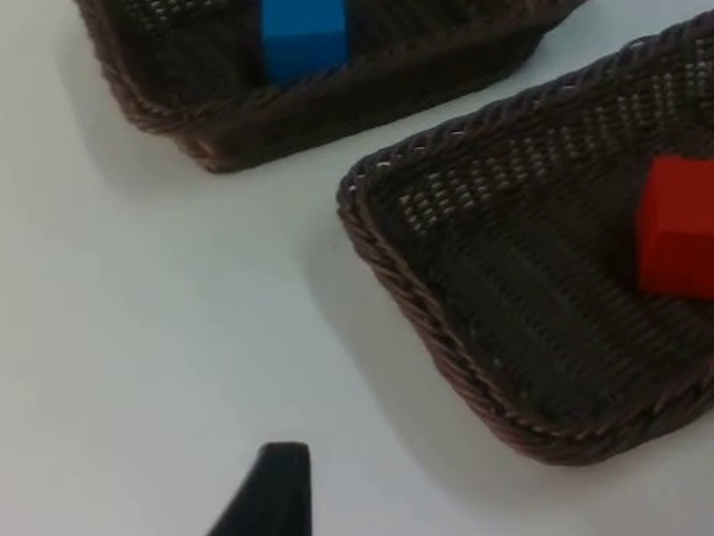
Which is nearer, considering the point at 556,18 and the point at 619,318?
the point at 619,318

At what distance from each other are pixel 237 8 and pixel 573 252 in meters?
0.300

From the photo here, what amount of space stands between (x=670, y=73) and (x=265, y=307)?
26.0 cm

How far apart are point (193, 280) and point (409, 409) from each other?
0.472ft

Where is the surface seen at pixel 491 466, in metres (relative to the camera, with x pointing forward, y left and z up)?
(0.433, -0.062, -0.091)

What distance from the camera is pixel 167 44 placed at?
24.48 inches

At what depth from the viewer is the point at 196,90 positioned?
59.1 cm

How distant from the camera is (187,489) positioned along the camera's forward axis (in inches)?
17.08

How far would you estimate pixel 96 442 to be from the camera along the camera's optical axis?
0.452 meters

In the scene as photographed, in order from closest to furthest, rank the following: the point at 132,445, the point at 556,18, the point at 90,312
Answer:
the point at 132,445 → the point at 90,312 → the point at 556,18

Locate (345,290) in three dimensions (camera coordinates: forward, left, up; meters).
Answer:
(0.502, 0.006, -0.012)

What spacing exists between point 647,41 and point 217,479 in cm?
32.8

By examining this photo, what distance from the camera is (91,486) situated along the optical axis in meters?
0.437

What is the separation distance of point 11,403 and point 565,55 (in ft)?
1.316

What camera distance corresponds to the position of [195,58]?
611 millimetres

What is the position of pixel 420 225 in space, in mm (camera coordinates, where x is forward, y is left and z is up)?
(496, -34, 23)

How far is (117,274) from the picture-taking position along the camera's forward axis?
518 millimetres

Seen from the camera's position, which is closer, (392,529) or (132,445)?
(392,529)

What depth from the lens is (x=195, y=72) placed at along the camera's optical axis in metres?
0.602

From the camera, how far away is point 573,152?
0.522 metres

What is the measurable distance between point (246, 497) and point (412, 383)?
36.5cm

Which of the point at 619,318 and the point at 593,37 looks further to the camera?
the point at 593,37

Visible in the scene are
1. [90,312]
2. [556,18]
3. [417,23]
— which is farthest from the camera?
[417,23]
